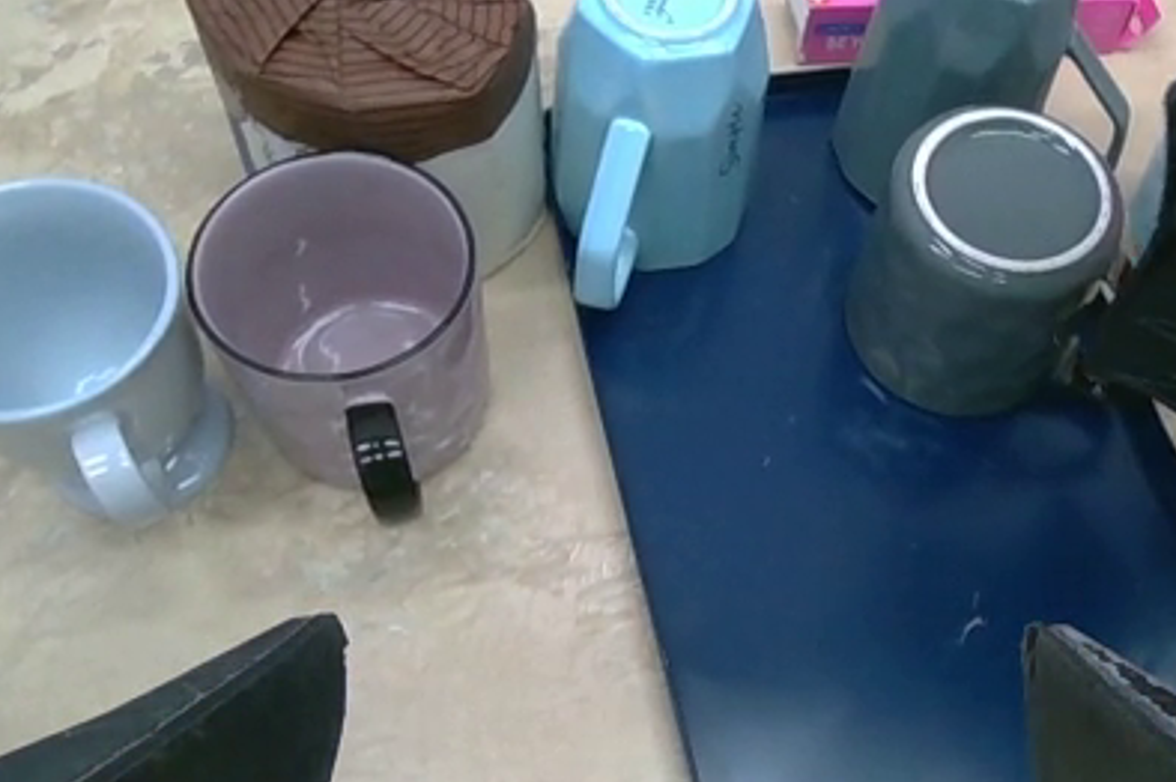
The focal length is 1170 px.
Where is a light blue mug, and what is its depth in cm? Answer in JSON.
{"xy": [661, 43], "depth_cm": 38.7}
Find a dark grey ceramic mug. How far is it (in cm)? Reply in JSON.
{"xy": [995, 237], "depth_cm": 39.4}
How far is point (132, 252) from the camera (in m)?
0.359
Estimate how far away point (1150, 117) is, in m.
0.548
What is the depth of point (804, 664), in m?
0.410
